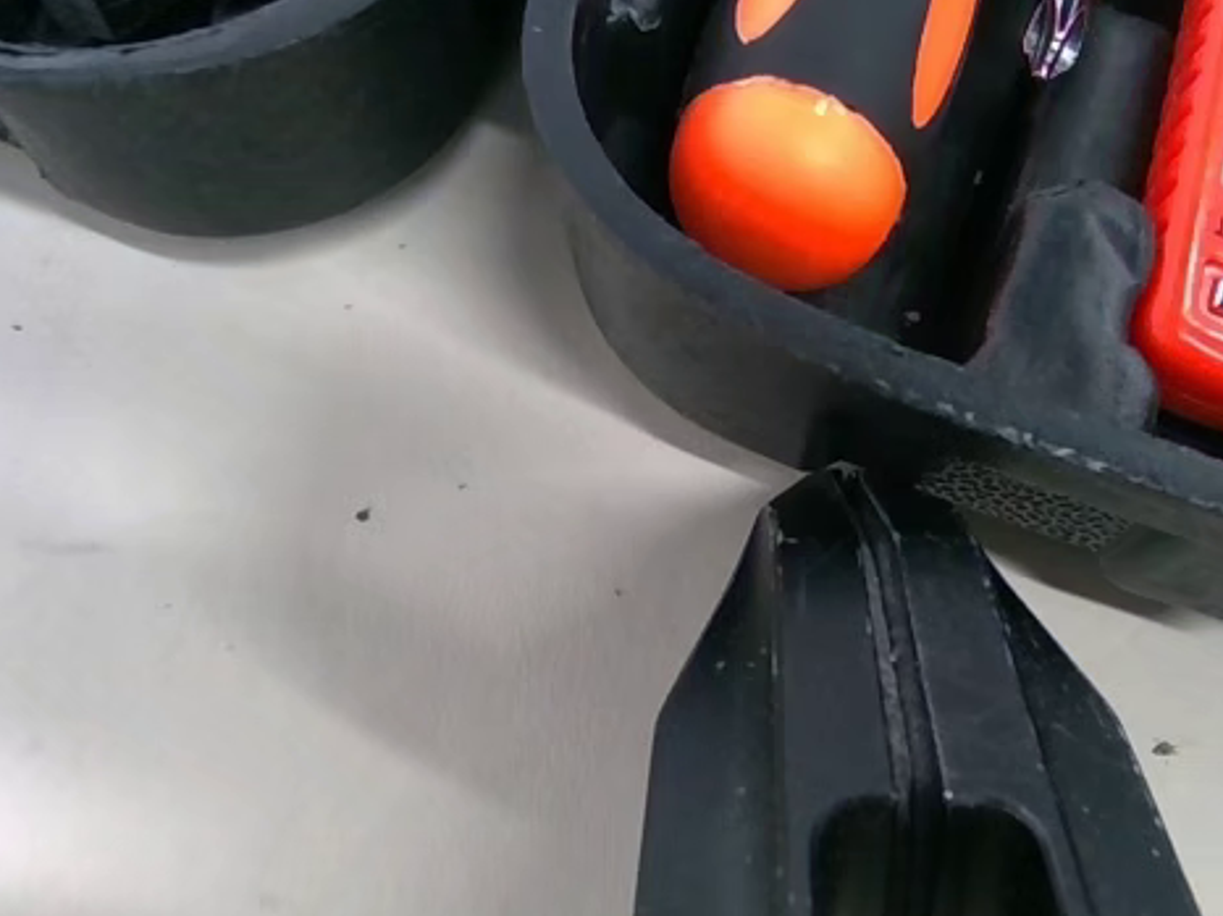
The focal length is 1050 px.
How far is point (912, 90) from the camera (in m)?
0.093
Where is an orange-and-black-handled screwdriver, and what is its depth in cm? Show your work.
Position in the image: (835, 38)
Edges: (721, 2), (956, 76)
Span in pixels = √((956 - 721)² + (76 - 2)²) = 246 px
Actual span ≈ 2.3 cm
Distance from the camera = focal length · actual span / span in pixels = 1050 · 2.3 / 246 = 9.8 cm
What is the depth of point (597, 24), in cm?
9.1
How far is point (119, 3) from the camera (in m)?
0.096
